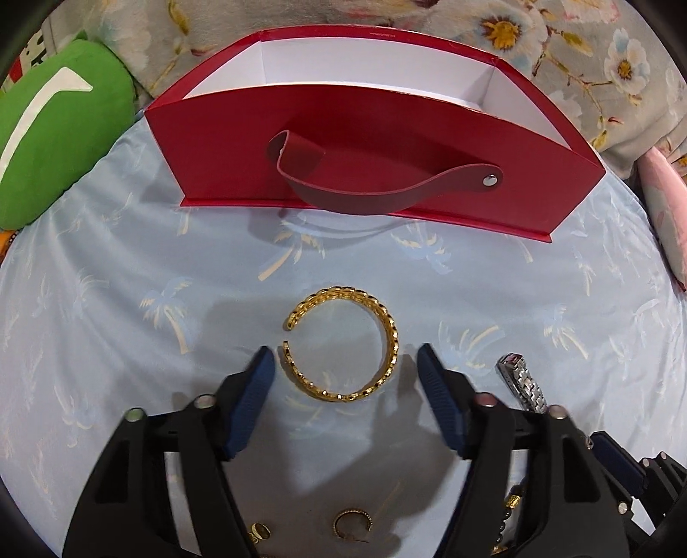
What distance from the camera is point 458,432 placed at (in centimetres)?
6.6

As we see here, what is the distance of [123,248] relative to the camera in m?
0.15

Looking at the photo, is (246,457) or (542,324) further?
(542,324)

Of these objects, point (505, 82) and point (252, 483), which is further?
point (505, 82)

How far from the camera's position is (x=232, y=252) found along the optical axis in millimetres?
157

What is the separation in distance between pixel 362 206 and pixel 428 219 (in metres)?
0.07

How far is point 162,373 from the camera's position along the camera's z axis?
0.11 metres

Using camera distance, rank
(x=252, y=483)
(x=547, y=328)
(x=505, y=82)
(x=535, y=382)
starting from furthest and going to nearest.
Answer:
(x=505, y=82), (x=547, y=328), (x=535, y=382), (x=252, y=483)

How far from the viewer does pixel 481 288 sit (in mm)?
155

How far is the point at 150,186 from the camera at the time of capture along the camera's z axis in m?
0.19

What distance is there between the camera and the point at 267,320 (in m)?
0.13

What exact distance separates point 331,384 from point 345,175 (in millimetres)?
122

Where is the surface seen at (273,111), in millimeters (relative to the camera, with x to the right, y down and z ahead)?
(-38, -90, 118)

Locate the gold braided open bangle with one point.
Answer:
(343, 343)

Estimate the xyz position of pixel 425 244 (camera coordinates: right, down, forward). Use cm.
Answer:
(5.5, -2.3, 17.2)

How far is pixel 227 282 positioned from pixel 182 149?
0.317ft

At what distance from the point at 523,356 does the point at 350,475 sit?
120mm

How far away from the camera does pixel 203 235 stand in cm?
16.4
